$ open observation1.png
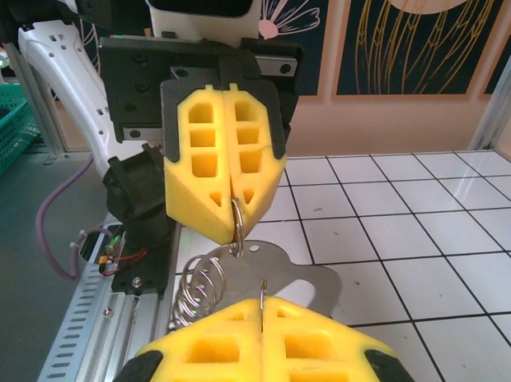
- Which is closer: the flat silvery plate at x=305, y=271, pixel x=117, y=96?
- pixel x=117, y=96
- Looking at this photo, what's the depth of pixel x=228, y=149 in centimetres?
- 13.2 cm
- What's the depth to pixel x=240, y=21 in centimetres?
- 15.9 cm
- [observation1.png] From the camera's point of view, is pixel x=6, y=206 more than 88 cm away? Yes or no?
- no
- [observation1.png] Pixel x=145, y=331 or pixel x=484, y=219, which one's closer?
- pixel x=145, y=331
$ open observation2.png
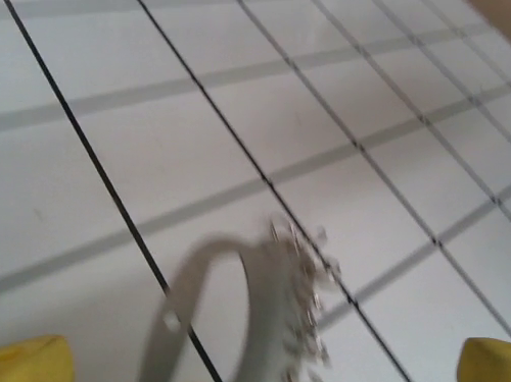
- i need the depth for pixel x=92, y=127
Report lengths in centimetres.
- 26.3 cm
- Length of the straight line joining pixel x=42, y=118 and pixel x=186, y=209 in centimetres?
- 10.7 cm
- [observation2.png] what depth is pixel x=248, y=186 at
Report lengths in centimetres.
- 27.8 cm
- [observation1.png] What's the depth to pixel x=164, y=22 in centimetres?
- 15.2 cm
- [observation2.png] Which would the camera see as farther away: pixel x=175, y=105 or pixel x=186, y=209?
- pixel x=175, y=105
